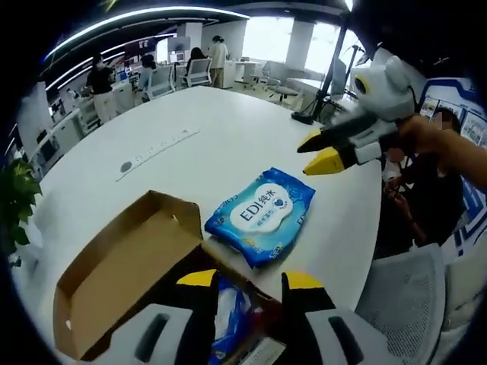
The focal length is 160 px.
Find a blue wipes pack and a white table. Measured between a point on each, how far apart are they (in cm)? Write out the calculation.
Blue wipes pack: pixel (261, 215), depth ≈ 23.9 cm
White table: pixel (227, 129), depth ≈ 46.8 cm
Gap across the image ≈ 25.7 cm
Depth gap = 46.8 − 23.9 = 22.9 cm
Distance = √(gap across the image² + depth gap²) = √(25.7² + 22.9²) = 34.4 cm
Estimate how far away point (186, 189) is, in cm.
30.5
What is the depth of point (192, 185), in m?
0.315
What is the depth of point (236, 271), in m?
0.139
